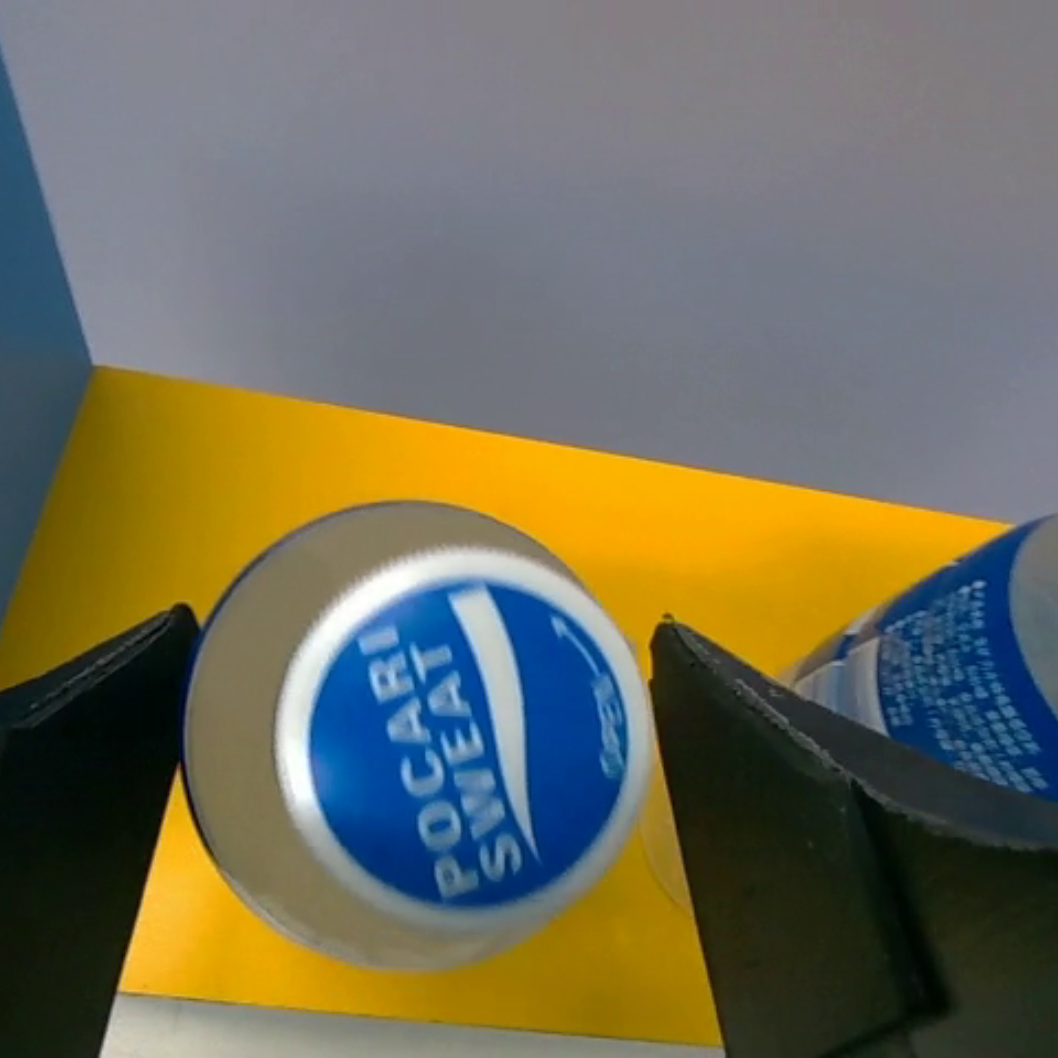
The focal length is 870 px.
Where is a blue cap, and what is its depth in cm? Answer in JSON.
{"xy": [463, 721], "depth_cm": 10.6}
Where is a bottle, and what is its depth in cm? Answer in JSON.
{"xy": [419, 750], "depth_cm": 10.6}
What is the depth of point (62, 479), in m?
0.289
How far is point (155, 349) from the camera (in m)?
0.476
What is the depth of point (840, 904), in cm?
7.7
